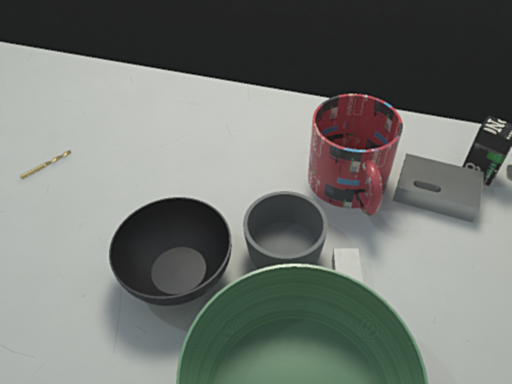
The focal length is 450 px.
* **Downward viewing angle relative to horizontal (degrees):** 49°
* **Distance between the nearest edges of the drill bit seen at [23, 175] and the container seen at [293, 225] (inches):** 8.8 inches
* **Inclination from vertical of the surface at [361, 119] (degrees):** 0°
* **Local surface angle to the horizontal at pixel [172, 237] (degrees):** 41°
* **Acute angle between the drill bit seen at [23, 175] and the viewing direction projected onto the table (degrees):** 49°
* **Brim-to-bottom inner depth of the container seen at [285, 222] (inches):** 1.4 inches
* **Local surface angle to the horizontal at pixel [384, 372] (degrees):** 65°
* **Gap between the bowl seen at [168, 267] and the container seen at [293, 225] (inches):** 0.4 inches
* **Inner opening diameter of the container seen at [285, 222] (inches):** 2.4 inches
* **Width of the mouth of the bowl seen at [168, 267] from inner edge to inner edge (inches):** 3.6 inches
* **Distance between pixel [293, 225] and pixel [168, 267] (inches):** 4.5 inches
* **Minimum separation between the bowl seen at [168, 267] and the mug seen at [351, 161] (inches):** 3.9 inches
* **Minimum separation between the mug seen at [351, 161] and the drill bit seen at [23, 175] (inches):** 9.9 inches
